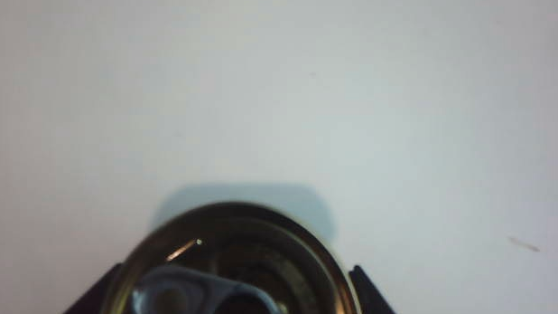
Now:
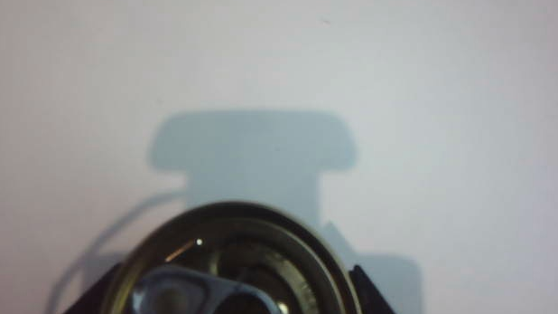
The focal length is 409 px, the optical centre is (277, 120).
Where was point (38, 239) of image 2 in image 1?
[67, 246]
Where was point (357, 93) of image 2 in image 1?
[334, 127]
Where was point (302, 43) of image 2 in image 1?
[289, 89]
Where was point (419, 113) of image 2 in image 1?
[384, 143]
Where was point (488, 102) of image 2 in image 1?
[438, 135]
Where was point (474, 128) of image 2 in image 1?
[428, 154]
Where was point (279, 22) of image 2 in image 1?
[271, 72]
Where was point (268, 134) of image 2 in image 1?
[262, 160]
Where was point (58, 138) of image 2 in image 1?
[87, 164]
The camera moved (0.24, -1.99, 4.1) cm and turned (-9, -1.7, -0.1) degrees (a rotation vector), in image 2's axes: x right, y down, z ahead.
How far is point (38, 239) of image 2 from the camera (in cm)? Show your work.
Same point in image 1: (67, 246)
Lens distortion: small
With the camera's turn undone = (67, 246) rotated by (9, 1.7, 0.1) degrees = (89, 177)
Disparity in y = 177 - 239 = -62 px
Pixels from centre = 177 - 120 = 57 px
Depth = (focal length × move down - pixels from centre × move ahead) / disparity = (409 × (-1.99) - 57 × 4.1) / (-62) = (-813.91 - 233.7) / (-62) = -1047.61 / (-62) = 16.9 cm
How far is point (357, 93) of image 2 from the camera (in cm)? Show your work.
Same point in image 1: (334, 127)
Lens distortion: small
With the camera's turn undone = (334, 127) rotated by (9, 1.7, 0.1) degrees = (347, 62)
Disparity in y = 62 - 93 = -31 px
Pixels from centre = 62 - 120 = -58 px
Depth = (focal length × move down - pixels from centre × move ahead) / disparity = (409 × (-1.99) - (-58) × 4.1) / (-31) = (-813.91 - (-237.8)) / (-31) = -576.11 / (-31) = 18.6 cm
